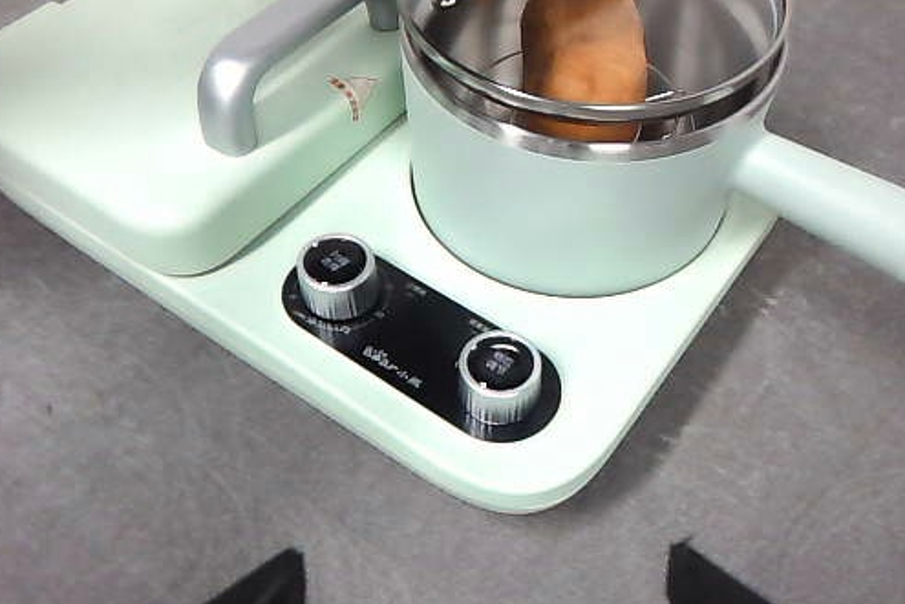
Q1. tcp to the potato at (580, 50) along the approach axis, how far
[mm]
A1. The potato at (580, 50): 250 mm.

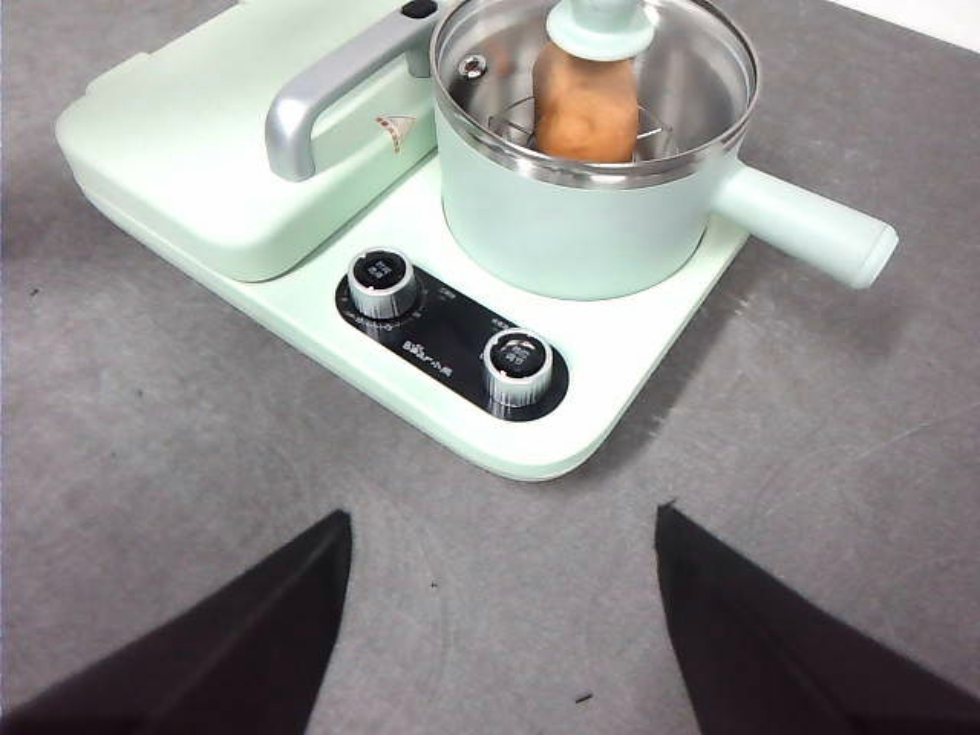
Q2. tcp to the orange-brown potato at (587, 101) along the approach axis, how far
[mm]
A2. The orange-brown potato at (587, 101): 249 mm.

